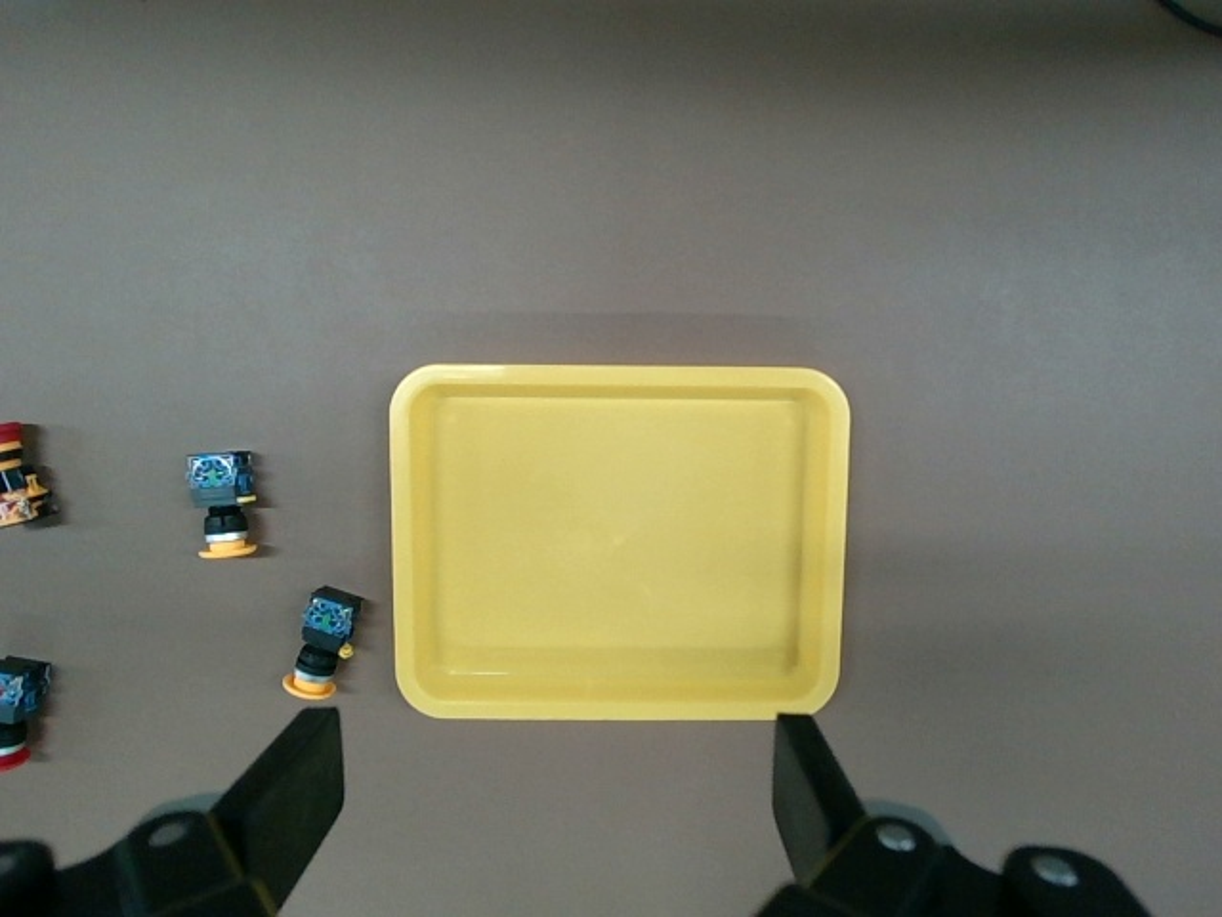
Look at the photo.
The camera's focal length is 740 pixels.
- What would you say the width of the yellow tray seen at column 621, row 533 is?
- ~33 cm
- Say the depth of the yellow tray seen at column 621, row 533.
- ~57 cm
